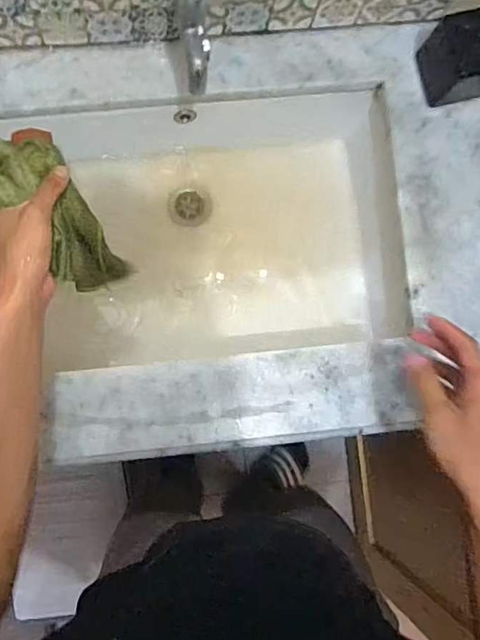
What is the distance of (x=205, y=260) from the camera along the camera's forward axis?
723mm

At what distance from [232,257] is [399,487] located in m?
0.791

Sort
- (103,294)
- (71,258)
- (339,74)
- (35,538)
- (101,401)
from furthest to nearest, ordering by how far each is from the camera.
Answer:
1. (35,538)
2. (103,294)
3. (339,74)
4. (101,401)
5. (71,258)

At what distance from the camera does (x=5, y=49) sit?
1.858 ft

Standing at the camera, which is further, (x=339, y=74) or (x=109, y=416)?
(x=339, y=74)

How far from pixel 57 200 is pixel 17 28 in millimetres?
211

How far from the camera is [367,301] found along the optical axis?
72.2 cm

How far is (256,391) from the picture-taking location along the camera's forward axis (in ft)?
1.882

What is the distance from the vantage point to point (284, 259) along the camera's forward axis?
28.79 inches

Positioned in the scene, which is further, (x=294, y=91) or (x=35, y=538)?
(x=35, y=538)

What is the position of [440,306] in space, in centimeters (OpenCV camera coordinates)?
(21.8, -1.3, 60.7)

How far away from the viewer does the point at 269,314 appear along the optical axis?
72.2cm

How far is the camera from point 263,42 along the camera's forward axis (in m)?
0.603

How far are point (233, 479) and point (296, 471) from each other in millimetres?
175

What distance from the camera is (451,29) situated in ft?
1.882

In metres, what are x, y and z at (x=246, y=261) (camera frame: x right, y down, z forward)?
(0.007, -0.078, 0.728)

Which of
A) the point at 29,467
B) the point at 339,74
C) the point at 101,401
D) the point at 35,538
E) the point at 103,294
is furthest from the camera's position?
the point at 35,538

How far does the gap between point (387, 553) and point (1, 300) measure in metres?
1.147

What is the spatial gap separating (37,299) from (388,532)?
3.638ft

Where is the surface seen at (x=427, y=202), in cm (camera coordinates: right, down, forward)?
(20.6, -13.0, 61.7)

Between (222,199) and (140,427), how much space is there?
0.341 meters

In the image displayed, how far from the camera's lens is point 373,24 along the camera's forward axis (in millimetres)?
621
